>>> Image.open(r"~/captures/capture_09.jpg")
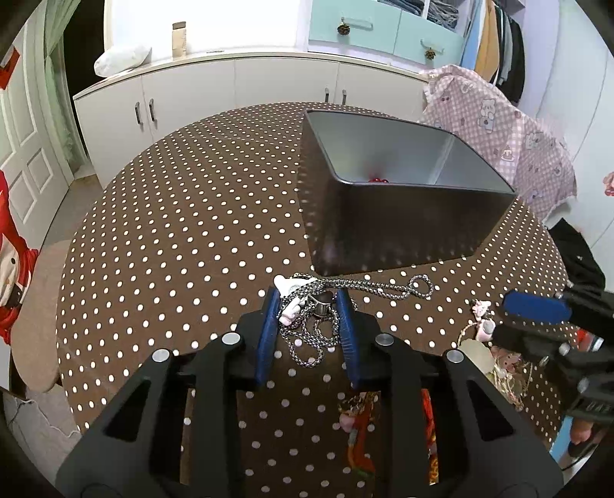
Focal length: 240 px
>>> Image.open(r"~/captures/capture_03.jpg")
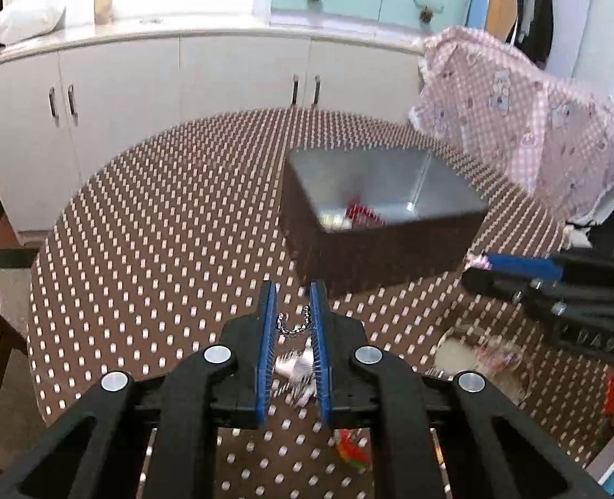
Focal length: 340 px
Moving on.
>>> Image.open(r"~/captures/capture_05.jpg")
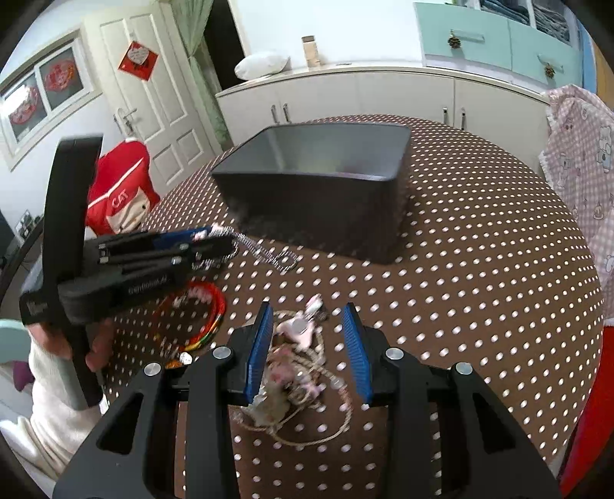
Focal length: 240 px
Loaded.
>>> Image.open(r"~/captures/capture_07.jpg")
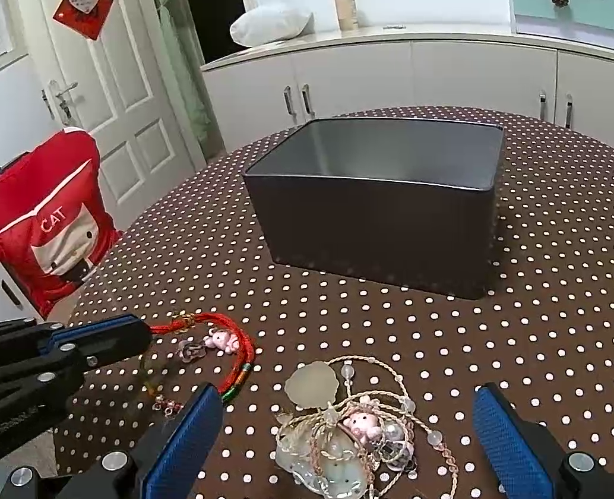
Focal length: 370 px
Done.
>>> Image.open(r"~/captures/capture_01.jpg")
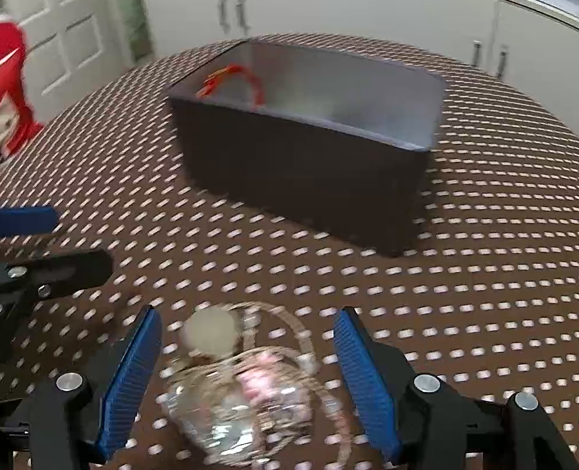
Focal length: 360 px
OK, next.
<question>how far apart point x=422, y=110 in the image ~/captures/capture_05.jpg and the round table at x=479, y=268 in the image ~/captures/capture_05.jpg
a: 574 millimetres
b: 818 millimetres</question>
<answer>b</answer>
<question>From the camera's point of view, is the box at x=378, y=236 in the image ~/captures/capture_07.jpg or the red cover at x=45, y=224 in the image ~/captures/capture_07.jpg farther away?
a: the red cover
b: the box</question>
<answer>a</answer>
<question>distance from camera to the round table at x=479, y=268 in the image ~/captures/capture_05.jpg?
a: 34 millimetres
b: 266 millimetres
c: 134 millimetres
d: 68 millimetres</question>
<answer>c</answer>
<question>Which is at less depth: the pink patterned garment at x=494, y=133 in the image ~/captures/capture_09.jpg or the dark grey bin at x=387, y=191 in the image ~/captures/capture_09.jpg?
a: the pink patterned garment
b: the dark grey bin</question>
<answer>b</answer>
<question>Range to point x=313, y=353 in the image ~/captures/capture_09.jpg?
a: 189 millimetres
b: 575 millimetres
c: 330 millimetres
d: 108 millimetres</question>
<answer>d</answer>
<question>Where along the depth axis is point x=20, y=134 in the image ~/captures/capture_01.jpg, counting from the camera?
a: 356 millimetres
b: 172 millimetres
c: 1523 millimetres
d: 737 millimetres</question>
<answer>d</answer>
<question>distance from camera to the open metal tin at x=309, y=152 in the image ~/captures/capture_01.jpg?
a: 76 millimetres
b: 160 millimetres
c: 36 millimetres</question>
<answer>b</answer>
